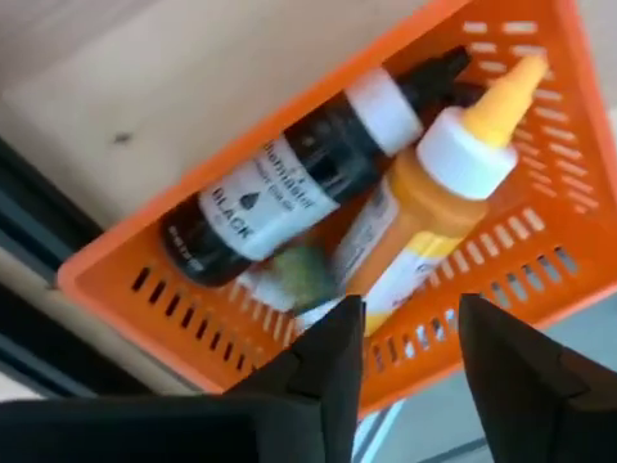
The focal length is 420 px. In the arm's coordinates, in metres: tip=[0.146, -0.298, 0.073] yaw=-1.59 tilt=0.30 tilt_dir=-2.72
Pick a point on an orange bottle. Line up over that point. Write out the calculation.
Orange bottle: pixel (431, 205)
Where the gripper would land: (386, 231)
Gap right in the image: about 0.013 m
Gap up in the image: about 0.012 m
Image right, in the arm's axes = (cos(yaw), sin(yaw)) = (cos(-1.59), sin(-1.59)) = (-0.019, -1.000)
Image up, in the arm's axes = (-sin(yaw), cos(yaw)) = (1.000, -0.019)
Move = gap right * image right + gap up * image up = 0.013 * (-0.019, -1.000) + 0.012 * (1.000, -0.019) = (0.012, -0.013) m
Goal = tip + move = (0.146, -0.298) + (0.012, -0.013) = (0.158, -0.311) m
Length of the move = sqrt(0.012^2 + (-0.013)^2) = 0.018 m
Already lined up (within 0.02 m)? 0.018 < 0.02, so yes
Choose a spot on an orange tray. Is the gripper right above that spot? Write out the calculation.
Orange tray: pixel (586, 167)
Where the gripper would land: (386, 231)
Gap right in the image: about 0.063 m
Gap up in the image: about 0.020 m
Image right, in the arm's axes = (cos(yaw), sin(yaw)) = (cos(-1.59), sin(-1.59)) = (-0.019, -1.000)
Image up, in the arm's axes = (-sin(yaw), cos(yaw)) = (1.000, -0.019)
Move = gap right * image right + gap up * image up = 0.063 * (-0.019, -1.000) + 0.020 * (1.000, -0.019) = (0.019, -0.063) m
Goal = tip + move = (0.146, -0.298) + (0.019, -0.063) = (0.165, -0.361) m
Length of the move = sqrt(0.019^2 + (-0.063)^2) = 0.066 m
Lined up (within 0.02 m)? 0.066 >= 0.02, so no
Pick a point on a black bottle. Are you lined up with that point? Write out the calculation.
Black bottle: pixel (277, 193)
Where the gripper would land: (386, 231)
Gap right in the image: about -0.034 m
Gap up in the image: about 0.010 m
Image right, in the arm's axes = (cos(yaw), sin(yaw)) = (cos(-1.59), sin(-1.59)) = (-0.019, -1.000)
Image up, in the arm's axes = (-sin(yaw), cos(yaw)) = (1.000, -0.019)
Move = gap right * image right + gap up * image up = -0.034 * (-0.019, -1.000) + 0.010 * (1.000, -0.019) = (0.011, 0.034) m
Goal = tip + move = (0.146, -0.298) + (0.011, 0.034) = (0.157, -0.264) m
Length of the move = sqrt(0.011^2 + 0.034^2) = 0.036 m
Lined up (within 0.02 m)? 0.036 >= 0.02, so no
